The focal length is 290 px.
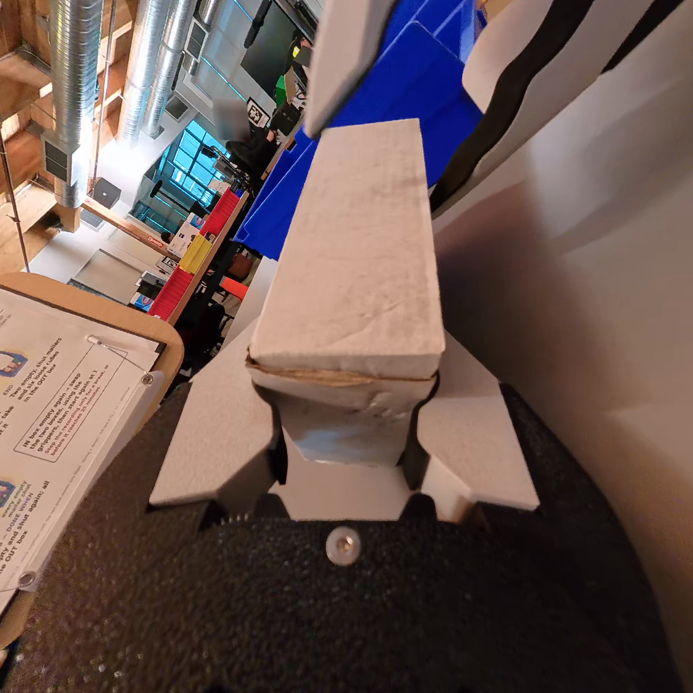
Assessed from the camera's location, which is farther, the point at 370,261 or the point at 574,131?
the point at 574,131

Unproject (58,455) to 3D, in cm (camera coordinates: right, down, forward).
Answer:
(-29.4, 11.1, 29.6)

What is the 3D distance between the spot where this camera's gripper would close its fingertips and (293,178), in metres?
0.207

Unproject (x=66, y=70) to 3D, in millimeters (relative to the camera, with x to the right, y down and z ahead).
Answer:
(-3008, -2965, 3120)

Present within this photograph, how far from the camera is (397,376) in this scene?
3.08 inches

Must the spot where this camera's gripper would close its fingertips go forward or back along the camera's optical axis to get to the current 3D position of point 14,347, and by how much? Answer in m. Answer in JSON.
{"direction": "forward", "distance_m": 0.168}

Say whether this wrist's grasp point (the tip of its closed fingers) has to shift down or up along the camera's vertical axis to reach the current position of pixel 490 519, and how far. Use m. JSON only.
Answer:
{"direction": "down", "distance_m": 0.049}

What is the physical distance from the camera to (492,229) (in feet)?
0.622

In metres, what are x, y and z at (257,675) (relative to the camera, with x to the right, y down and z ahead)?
(-0.011, 0.042, 0.038)

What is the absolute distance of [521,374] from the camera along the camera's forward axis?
0.133 meters

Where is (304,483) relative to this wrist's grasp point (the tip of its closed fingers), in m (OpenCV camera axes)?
(-0.030, 0.112, 0.056)

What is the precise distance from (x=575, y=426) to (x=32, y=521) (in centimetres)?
43.9

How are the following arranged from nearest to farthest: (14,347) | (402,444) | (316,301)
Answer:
(316,301) → (402,444) → (14,347)

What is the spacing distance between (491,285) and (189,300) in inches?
74.93

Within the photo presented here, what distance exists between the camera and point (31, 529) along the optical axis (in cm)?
27.3

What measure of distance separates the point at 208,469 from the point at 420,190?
0.115 metres

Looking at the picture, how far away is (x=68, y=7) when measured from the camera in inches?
103.99

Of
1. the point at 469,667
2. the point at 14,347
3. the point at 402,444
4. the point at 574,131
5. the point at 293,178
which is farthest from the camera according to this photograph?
the point at 14,347

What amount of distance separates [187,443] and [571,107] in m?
0.285

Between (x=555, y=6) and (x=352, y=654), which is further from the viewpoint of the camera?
(x=555, y=6)

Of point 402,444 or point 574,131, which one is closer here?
point 402,444

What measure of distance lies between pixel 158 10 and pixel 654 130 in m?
7.013

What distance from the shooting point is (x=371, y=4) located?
7.3cm

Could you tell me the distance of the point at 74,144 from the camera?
391.9 centimetres

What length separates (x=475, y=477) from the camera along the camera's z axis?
6.5 cm

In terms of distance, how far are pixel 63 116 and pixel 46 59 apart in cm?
81.7

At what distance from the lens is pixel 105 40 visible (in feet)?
13.357
